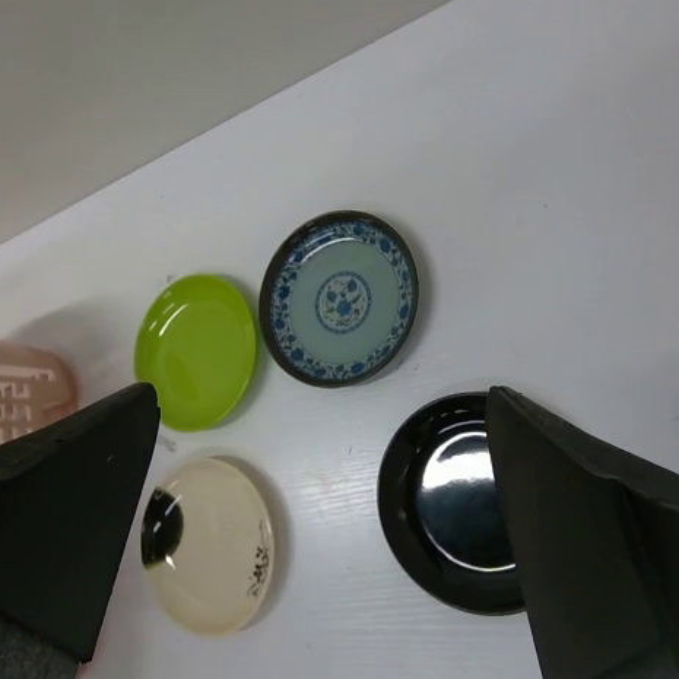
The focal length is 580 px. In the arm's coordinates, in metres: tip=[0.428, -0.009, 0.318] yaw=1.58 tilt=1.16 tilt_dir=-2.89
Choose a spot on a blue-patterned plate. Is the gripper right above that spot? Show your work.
Blue-patterned plate: pixel (339, 292)
Spot straight below the gripper: (540, 434)
Error right in the image ≈ -0.156 m
Error up in the image ≈ 0.122 m
Image right, in the arm's axes = (cos(yaw), sin(yaw)) = (cos(1.58), sin(1.58)) = (-0.009, 1.000)
Image up, in the arm's axes = (-sin(yaw), cos(yaw)) = (-1.000, -0.009)
Move = error right × image right + error up × image up = -0.156 × (-0.009, 1.000) + 0.122 × (-1.000, -0.009) = (-0.121, -0.157) m
New position = tip + move = (0.428, -0.009) + (-0.121, -0.157) = (0.307, -0.166) m
Length of the move = √((-0.121)² + (-0.157)²) = 0.198 m
Lined up (within 0.02 m)? 0.198 ≥ 0.02, so no
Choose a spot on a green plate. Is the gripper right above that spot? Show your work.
Green plate: pixel (197, 339)
Spot straight below the gripper: (540, 434)
Error right in the image ≈ -0.312 m
Error up in the image ≈ 0.096 m
Image right, in the arm's axes = (cos(yaw), sin(yaw)) = (cos(1.58), sin(1.58)) = (-0.009, 1.000)
Image up, in the arm's axes = (-sin(yaw), cos(yaw)) = (-1.000, -0.009)
Move = error right × image right + error up × image up = -0.312 × (-0.009, 1.000) + 0.096 × (-1.000, -0.009) = (-0.093, -0.313) m
New position = tip + move = (0.428, -0.009) + (-0.093, -0.313) = (0.335, -0.322) m
Length of the move = √((-0.093)² + (-0.313)²) = 0.327 m
Lined up (within 0.02 m)? 0.327 ≥ 0.02, so no
